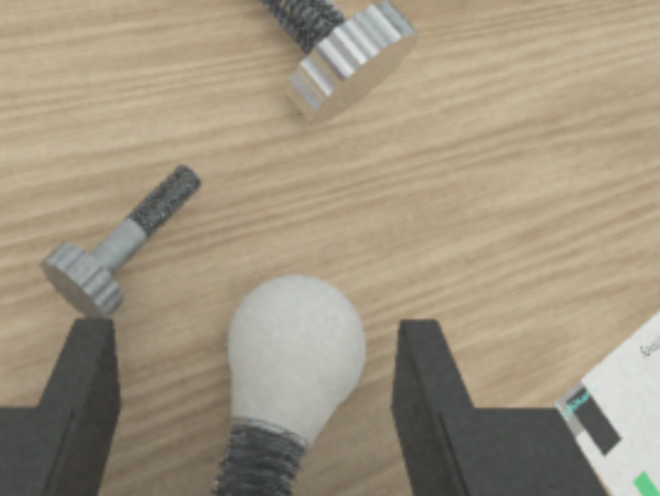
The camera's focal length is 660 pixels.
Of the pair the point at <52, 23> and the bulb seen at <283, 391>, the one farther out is the point at <52, 23>.
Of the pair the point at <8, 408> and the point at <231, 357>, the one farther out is the point at <231, 357>.
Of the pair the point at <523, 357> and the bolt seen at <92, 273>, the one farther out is the point at <523, 357>.
